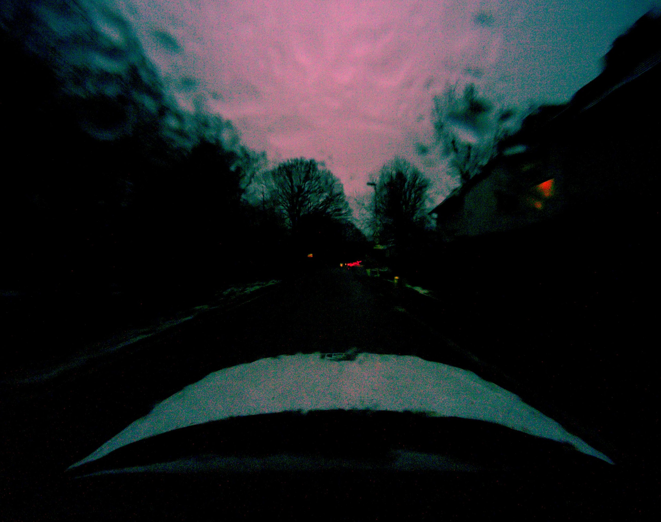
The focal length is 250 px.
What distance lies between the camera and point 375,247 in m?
20.1

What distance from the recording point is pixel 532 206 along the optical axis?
41.9ft

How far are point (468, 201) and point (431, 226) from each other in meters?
11.3

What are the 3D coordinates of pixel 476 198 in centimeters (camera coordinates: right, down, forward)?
(763, -327, 1335)

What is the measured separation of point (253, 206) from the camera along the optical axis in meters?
21.4

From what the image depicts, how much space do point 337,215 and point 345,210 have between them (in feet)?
16.0

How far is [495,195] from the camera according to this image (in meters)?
13.4

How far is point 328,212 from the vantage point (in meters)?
37.1

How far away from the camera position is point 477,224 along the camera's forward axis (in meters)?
13.3

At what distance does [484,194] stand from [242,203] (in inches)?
566

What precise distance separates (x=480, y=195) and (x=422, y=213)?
10.2 metres

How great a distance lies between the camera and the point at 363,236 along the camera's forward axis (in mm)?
20246

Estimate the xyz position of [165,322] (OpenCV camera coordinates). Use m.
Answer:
(-4.46, 1.63, 6.52)

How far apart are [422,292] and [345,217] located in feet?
109

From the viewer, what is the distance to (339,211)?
36.4 meters

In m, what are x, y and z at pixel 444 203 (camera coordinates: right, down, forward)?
(6.58, -3.31, 14.84)

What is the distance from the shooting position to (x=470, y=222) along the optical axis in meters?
13.3
